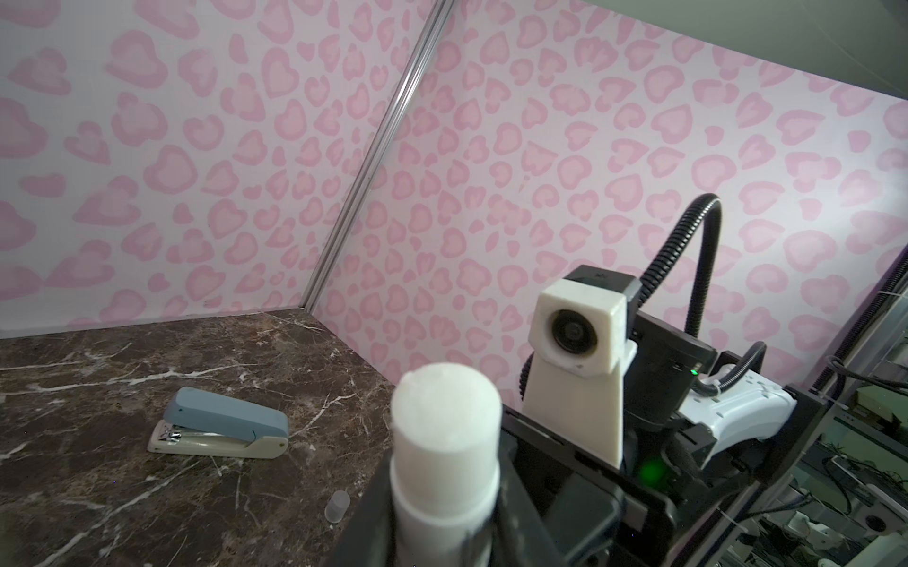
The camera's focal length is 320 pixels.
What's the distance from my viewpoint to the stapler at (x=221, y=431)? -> About 39.9 centimeters.
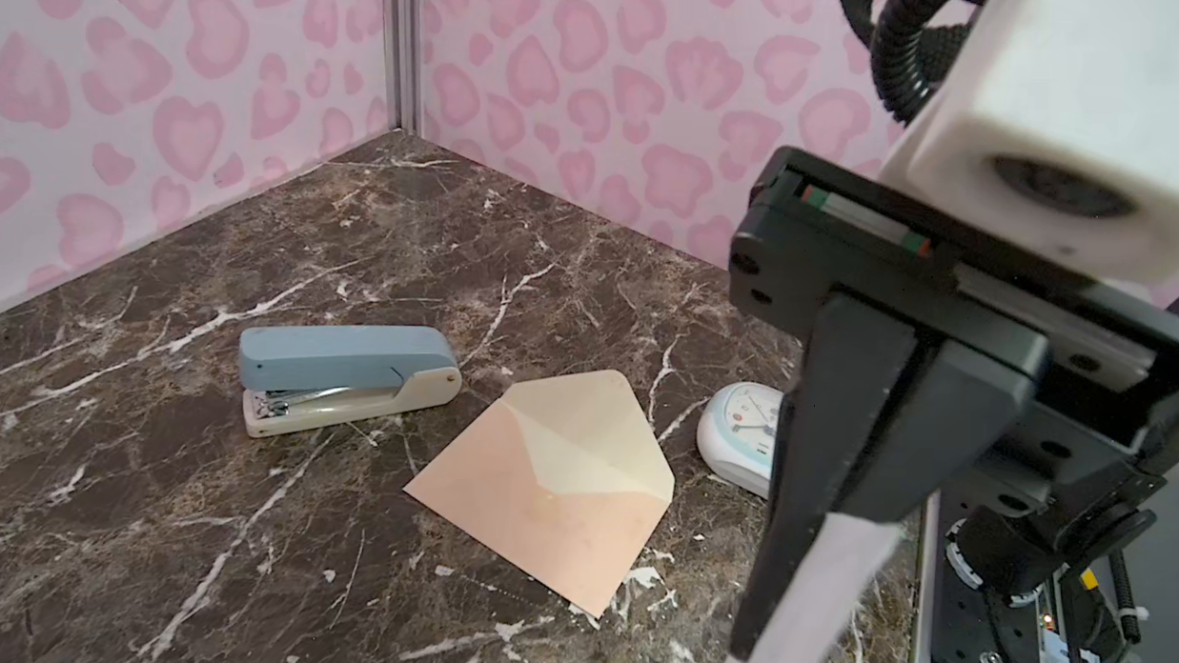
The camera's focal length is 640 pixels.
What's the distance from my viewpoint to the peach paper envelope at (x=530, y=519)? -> About 45.0 centimeters.
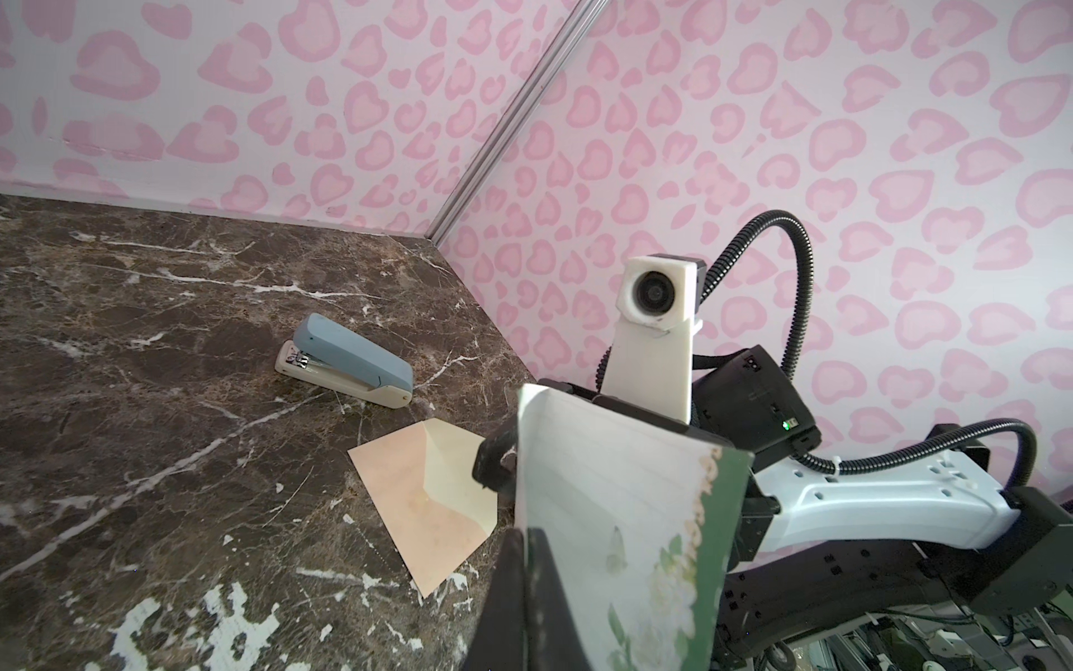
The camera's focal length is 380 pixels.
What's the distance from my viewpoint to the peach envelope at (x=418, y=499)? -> About 43.0 centimeters.
